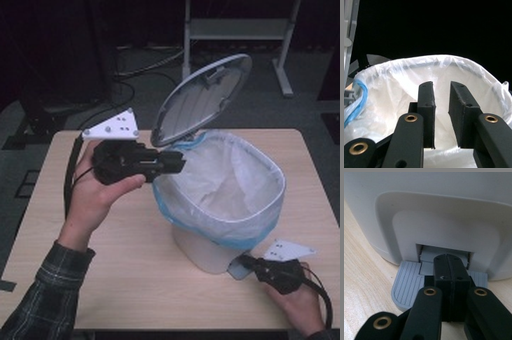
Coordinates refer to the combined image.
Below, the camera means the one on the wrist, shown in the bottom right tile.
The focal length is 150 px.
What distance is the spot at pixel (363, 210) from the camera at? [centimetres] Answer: The spot at pixel (363, 210) sits about 8.4 cm away.
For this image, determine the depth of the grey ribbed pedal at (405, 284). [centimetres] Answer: The camera is 9.1 cm from the grey ribbed pedal at (405, 284).
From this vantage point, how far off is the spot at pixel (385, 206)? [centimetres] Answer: Looks like 7.7 cm.
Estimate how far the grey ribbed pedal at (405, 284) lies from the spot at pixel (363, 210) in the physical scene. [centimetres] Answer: They're about 4.8 cm apart.
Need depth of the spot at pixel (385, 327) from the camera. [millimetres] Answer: 54 mm, roughly.
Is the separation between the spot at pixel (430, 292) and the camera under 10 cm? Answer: Yes
